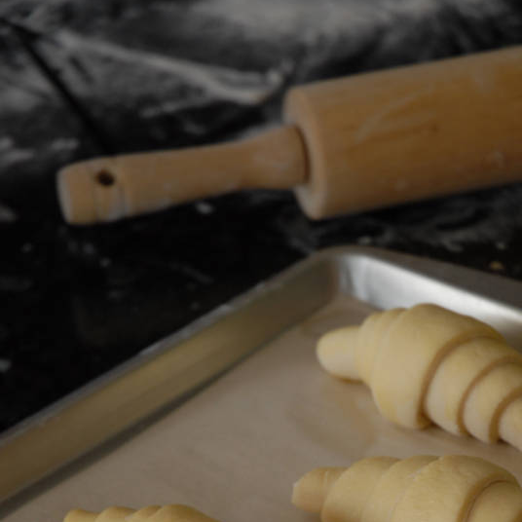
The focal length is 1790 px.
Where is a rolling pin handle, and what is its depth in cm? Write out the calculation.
Pixel: (178, 175)
Endpoints: (57, 197), (305, 154)
Apparent span = sqrt((305 - 57)**2 + (197 - 154)**2) = 252 px
Physical span ~ 12.0 cm
Depth = focal length * physical span / apparent span = 1790 * 12.0 / 252 = 85.2 cm
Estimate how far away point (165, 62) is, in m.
1.060
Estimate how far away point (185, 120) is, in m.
1.003
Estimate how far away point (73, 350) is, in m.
0.816
